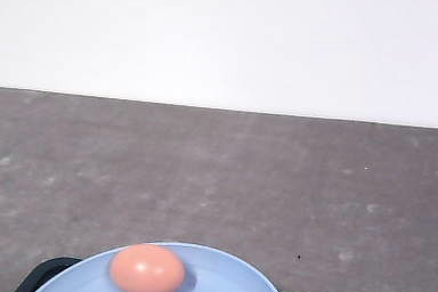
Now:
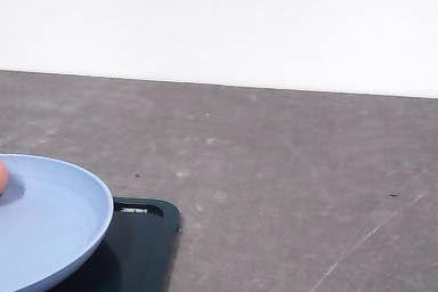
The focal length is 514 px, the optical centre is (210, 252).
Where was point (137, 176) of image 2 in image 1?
[298, 257]
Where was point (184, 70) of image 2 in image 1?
[337, 107]
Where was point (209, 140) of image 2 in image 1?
[370, 207]
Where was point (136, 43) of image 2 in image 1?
[290, 80]
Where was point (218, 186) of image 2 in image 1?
[385, 276]
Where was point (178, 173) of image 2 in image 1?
[341, 256]
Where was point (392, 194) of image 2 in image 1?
out of view
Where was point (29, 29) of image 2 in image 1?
[184, 65]
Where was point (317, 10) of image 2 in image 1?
out of view
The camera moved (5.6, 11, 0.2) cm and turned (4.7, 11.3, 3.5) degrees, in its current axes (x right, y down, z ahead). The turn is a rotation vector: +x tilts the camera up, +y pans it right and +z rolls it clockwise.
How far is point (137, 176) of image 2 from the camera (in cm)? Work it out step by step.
Same point in image 1: (298, 257)
Lens distortion: small
Without the rotation = (298, 257) rotated by (-4.7, -11.3, -3.5) degrees = (197, 297)
Parallax in y = 297 - 176 = 121 px
Pixels from centre = 297 - 252 = 45 px
Depth = (focal length * move down - pixels from centre * move ahead) / parallax = (514 * 11 - 45 * 0.2) / 121 = (5654 - 9) / 121 = 5645 / 121 = 46.7 cm
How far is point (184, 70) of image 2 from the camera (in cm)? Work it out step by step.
Same point in image 1: (337, 107)
Lens distortion: small
Without the rotation = (337, 107) rotated by (-4.7, -11.3, -3.5) degrees = (224, 151)
Parallax in y = 151 - 70 = 81 px
Pixels from centre = 151 - 252 = -101 px
Depth = (focal length * move down - pixels from centre * move ahead) / parallax = (514 * 11 - (-101) * 0.2) / 81 = (5654 - (-20.2)) / 81 = 5674.2 / 81 = 70.1 cm
